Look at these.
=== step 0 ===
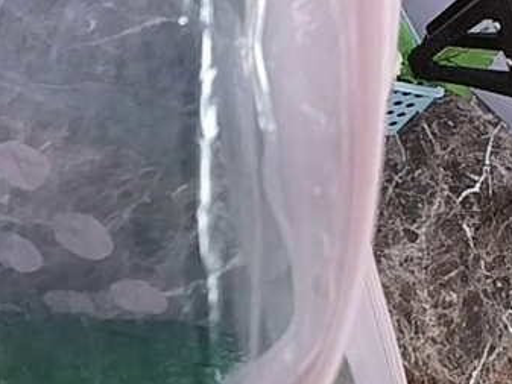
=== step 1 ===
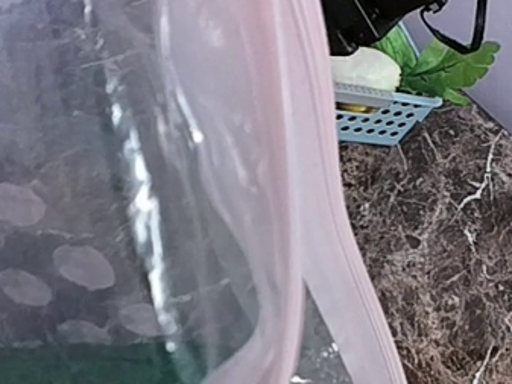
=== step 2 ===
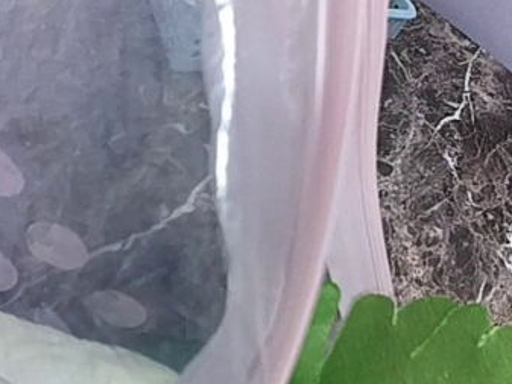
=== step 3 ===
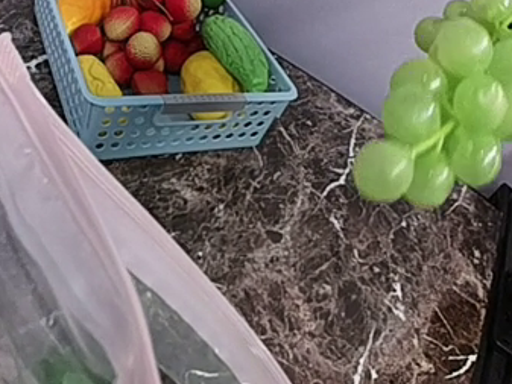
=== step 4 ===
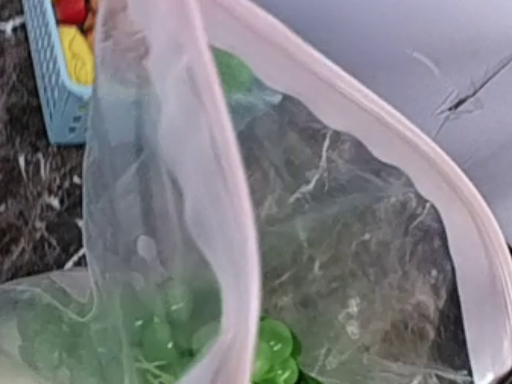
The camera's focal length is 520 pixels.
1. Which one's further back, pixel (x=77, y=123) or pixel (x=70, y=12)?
pixel (x=70, y=12)
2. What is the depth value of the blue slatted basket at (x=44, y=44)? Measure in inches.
16.2 inches
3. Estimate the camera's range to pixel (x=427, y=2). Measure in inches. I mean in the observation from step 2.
26.5 inches
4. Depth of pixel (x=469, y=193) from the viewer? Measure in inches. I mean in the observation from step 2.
17.3 inches
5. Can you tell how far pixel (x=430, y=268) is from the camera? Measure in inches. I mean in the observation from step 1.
18.3 inches
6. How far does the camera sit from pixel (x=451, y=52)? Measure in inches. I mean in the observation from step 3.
5.9 inches
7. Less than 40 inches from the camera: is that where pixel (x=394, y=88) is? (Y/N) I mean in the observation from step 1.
Y
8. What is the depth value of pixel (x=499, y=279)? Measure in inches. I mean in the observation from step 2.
15.6 inches
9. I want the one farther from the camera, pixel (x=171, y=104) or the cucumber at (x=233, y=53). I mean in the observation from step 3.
the cucumber at (x=233, y=53)
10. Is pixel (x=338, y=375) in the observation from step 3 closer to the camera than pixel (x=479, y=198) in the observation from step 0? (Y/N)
Y
